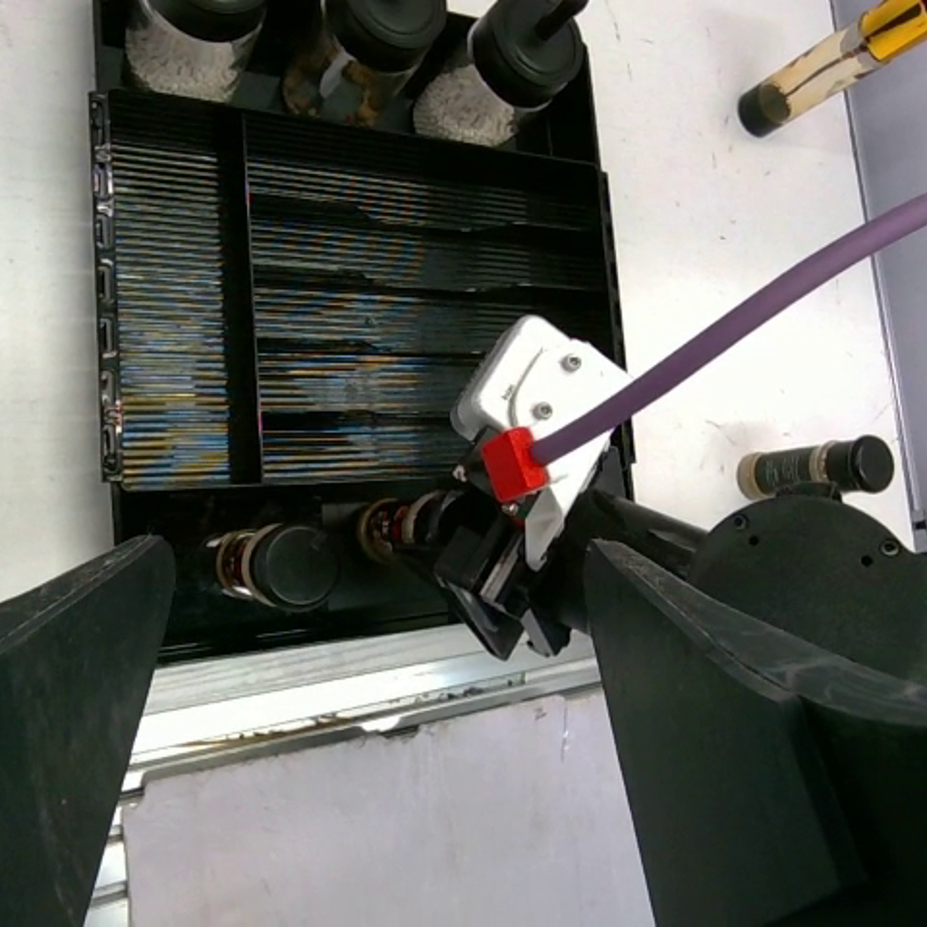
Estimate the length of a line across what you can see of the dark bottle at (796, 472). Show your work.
Real size ≈ 11.0 cm
Edges: (738, 480), (893, 461)
Size in pixels = sqrt((893 - 738)^2 + (480 - 461)^2) = 156 px
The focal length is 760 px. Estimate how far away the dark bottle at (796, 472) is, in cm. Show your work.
Distance = focal length * real size / size in pixels = 760 * 11.0 / 156 = 53.6 cm
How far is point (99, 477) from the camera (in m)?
0.415
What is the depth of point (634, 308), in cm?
58.5
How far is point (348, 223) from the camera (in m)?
0.482
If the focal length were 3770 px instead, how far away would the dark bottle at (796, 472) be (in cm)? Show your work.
Distance = focal length * real size / size in pixels = 3770 * 11.0 / 156 = 265.8 cm
